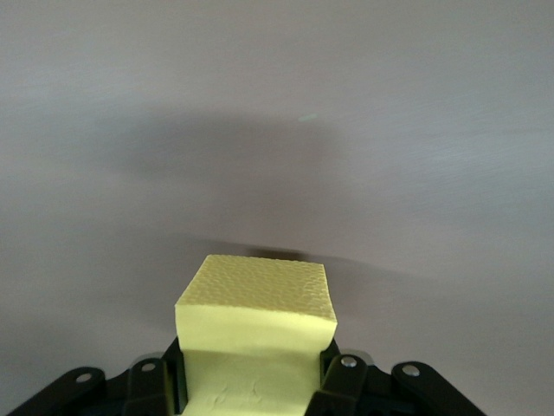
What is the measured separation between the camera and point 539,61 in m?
0.17

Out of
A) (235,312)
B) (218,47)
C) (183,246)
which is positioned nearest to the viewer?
(235,312)

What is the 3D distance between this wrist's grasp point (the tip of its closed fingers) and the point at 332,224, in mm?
73

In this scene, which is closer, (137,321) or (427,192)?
(427,192)

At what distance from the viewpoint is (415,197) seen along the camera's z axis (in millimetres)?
186

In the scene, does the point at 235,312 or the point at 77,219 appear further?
the point at 77,219

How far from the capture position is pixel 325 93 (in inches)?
7.14

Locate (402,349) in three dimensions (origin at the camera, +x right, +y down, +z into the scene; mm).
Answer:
(76, 86, 204)

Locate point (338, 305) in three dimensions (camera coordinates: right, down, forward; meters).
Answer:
(0.036, 0.058, 0.202)

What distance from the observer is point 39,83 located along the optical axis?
0.643ft

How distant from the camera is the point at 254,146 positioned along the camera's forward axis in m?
0.19

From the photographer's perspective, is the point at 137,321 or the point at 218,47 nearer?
the point at 218,47

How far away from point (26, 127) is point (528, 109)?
0.28 metres

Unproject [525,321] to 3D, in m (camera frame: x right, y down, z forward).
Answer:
(0.144, 0.065, 0.193)

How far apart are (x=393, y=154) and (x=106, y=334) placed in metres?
0.21

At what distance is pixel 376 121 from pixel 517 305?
0.13 meters

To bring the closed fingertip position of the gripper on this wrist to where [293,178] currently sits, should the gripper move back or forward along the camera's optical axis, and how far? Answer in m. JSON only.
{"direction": "forward", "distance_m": 0.028}

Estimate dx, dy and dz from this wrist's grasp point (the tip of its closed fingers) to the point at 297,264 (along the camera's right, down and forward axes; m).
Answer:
(0.020, -0.032, 0.004)

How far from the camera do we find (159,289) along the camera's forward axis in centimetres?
21.2

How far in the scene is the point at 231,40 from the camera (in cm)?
18.1

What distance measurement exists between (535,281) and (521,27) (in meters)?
0.14

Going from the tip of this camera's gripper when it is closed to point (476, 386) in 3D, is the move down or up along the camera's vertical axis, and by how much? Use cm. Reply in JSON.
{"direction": "down", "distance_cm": 4.8}

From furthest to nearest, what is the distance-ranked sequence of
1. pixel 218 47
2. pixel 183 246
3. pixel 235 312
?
pixel 183 246
pixel 218 47
pixel 235 312

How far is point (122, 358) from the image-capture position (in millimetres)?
224

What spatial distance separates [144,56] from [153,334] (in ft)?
0.56

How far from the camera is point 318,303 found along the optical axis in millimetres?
125

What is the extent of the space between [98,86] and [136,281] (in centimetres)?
12.0
